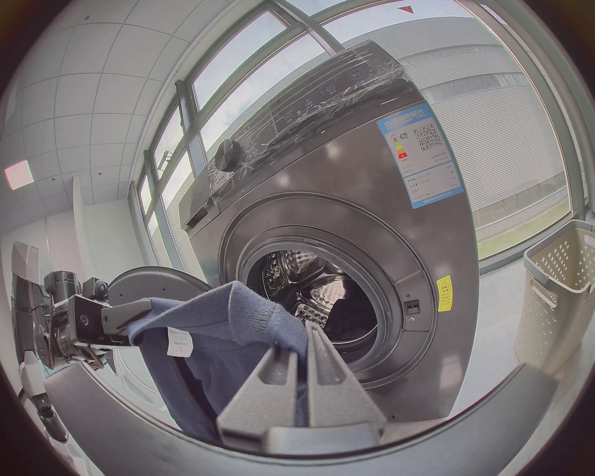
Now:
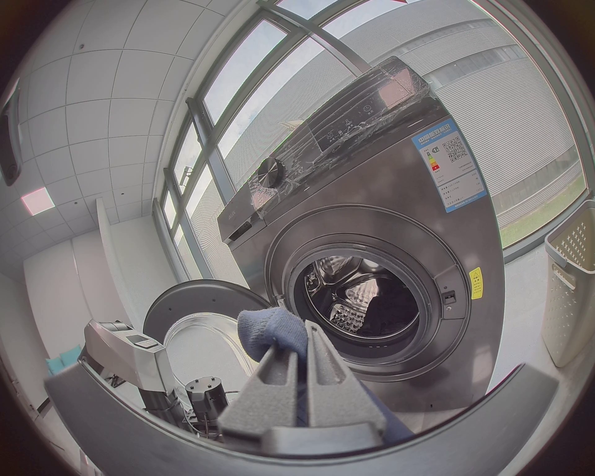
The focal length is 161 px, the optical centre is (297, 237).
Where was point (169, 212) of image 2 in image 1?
[145, 198]
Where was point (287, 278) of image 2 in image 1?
[239, 271]
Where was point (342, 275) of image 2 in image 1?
[308, 274]
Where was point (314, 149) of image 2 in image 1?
[271, 130]
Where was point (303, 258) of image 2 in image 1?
[255, 251]
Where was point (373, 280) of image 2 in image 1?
[339, 281]
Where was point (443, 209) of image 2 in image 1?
[409, 205]
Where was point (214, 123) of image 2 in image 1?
[199, 108]
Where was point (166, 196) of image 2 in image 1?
[144, 181]
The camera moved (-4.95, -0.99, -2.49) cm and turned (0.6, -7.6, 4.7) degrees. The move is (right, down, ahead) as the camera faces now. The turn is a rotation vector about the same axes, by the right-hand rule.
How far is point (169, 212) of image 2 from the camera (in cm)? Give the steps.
Match in image 1: (145, 198)
Lens distortion: too large to triangulate
Depth ≈ 290.8 cm
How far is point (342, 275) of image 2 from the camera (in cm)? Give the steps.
Match in image 1: (308, 274)
Lens distortion: small
Corrected for the turn = (308, 274) rotated by (-0.6, 7.6, -4.7) degrees = (333, 275)
Parallax in x = 333 - 342 = -9 px, too small to triangulate
Depth ≈ 62.6 cm
